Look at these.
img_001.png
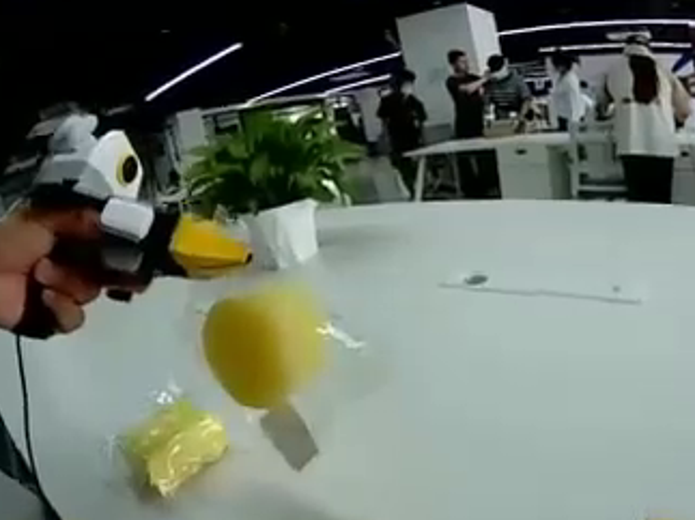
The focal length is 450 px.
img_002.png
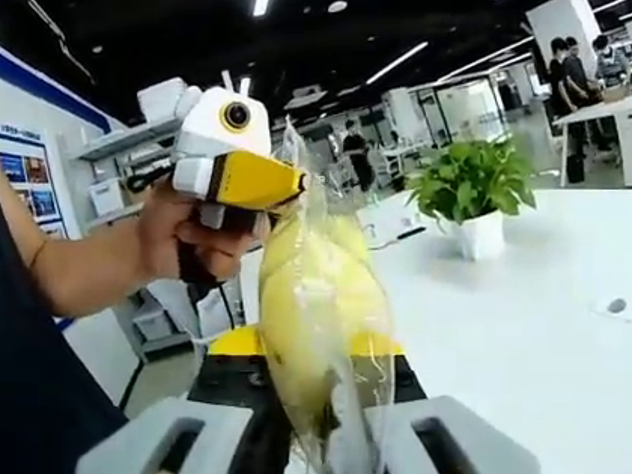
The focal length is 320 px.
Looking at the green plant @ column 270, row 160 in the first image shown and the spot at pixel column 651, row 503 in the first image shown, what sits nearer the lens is the spot at pixel column 651, row 503 in the first image shown.
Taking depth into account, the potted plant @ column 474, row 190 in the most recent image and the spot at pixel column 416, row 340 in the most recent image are 37.0 cm apart.
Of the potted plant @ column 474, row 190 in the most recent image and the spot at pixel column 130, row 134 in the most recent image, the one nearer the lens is the potted plant @ column 474, row 190 in the most recent image.
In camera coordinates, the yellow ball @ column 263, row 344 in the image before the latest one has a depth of 25.3 cm.
